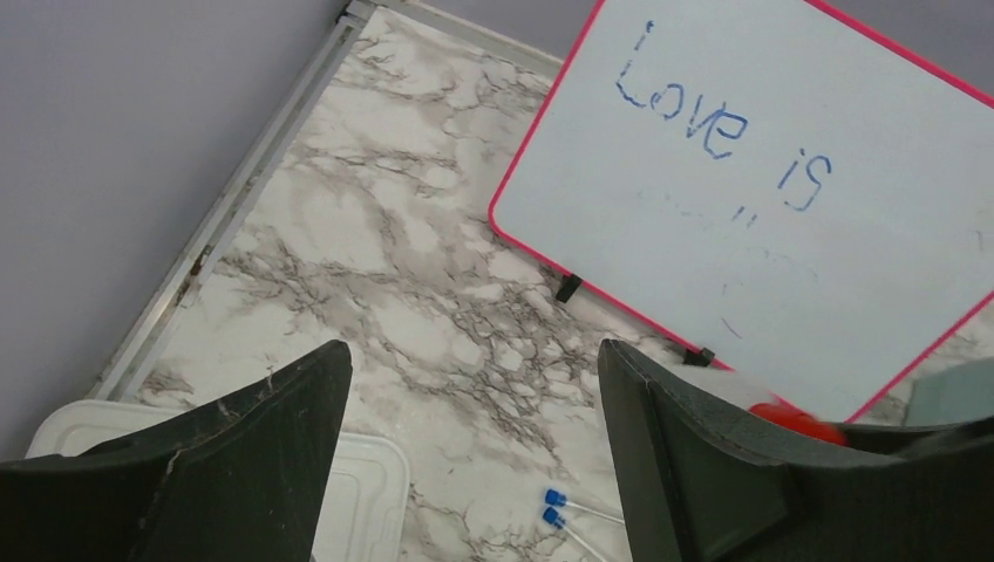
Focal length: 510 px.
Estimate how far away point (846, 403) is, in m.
0.491
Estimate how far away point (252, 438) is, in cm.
8.7
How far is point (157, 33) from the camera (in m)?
0.370
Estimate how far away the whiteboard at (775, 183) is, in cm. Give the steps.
Real size ≈ 29.6 cm
Endpoints: (687, 344), (861, 29)
Size in pixels = √((861 - 687)² + (344 - 29)²) = 360 px
Depth = focal length · real size / size in pixels = 510 · 29.6 / 360 = 41.9 cm
